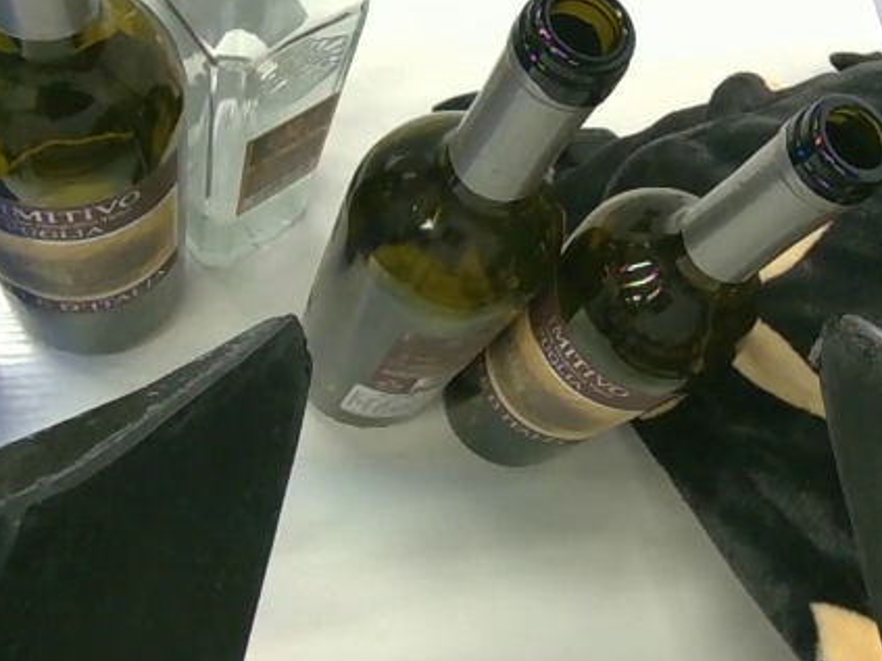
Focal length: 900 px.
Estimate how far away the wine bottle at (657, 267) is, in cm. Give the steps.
True span: about 6.8 cm
Edges: (593, 213), (742, 339)
Span in the image = sqrt((742 - 593)^2 + (339 - 213)^2) = 195 px
Distance from the camera = focal length * true span / span in the image = 900 * 6.8 / 195 = 31.4 cm
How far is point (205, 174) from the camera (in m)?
0.353
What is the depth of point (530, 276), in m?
0.302
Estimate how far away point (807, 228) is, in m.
0.250
